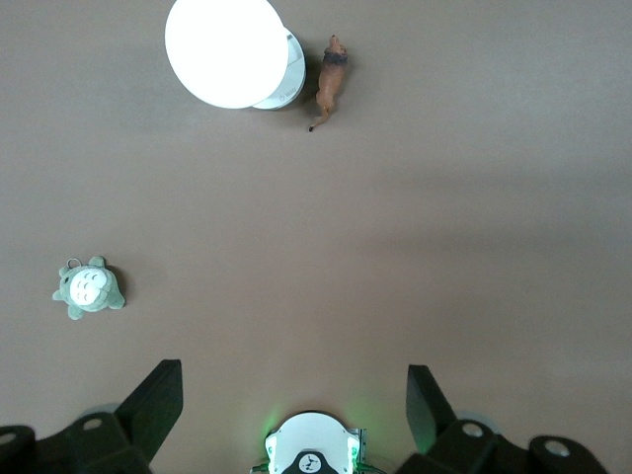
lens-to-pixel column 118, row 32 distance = 56 centimeters
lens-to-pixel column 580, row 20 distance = 55 centimeters
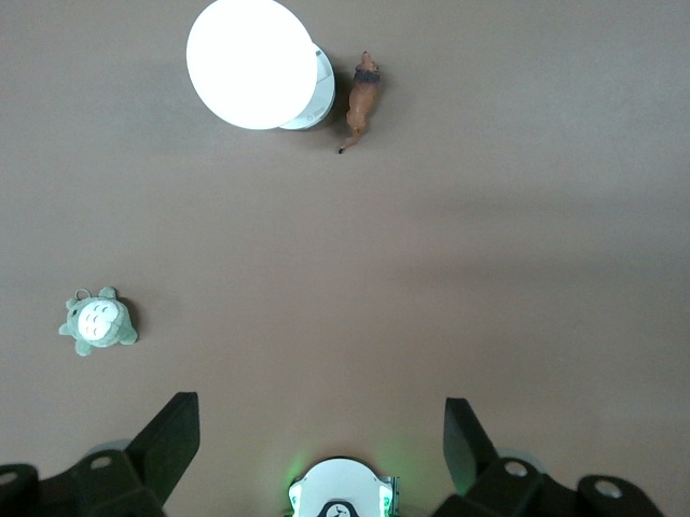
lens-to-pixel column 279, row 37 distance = 37 centimeters
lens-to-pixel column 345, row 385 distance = 71 centimeters
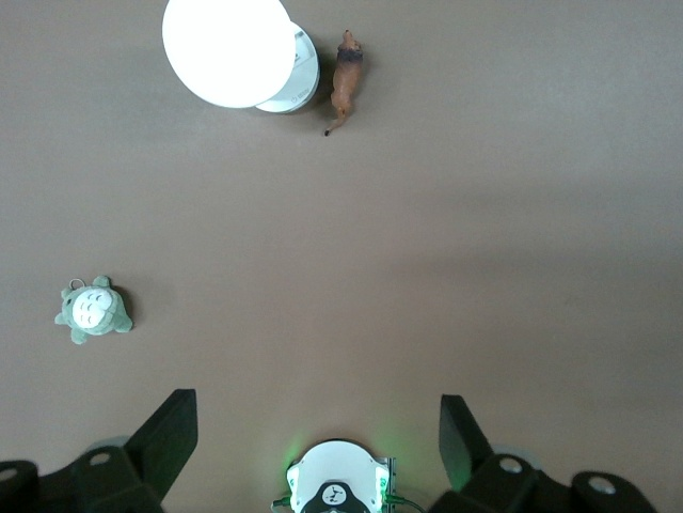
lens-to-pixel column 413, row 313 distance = 68 centimeters
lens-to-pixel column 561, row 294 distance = 67 centimeters
